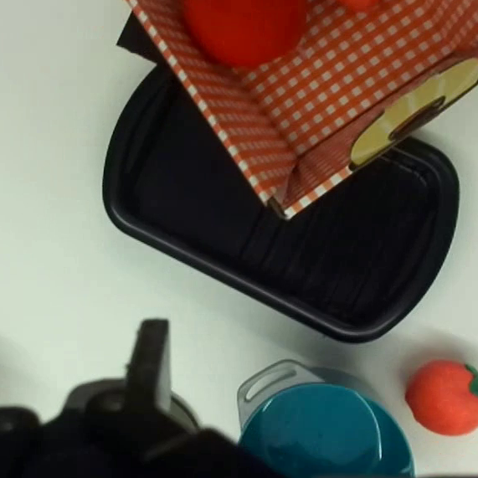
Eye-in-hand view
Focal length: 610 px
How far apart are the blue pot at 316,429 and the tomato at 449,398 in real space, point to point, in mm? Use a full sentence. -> The tomato at 449,398 lies at a distance from the blue pot at 316,429 of about 93 millimeters.
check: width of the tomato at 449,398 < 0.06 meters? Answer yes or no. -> yes
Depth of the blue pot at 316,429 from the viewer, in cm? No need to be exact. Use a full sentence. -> The z-distance from the camera to the blue pot at 316,429 is 41 centimeters.
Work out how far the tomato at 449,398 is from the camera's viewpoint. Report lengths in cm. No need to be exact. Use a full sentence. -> The range from the camera to the tomato at 449,398 is 41 centimeters.
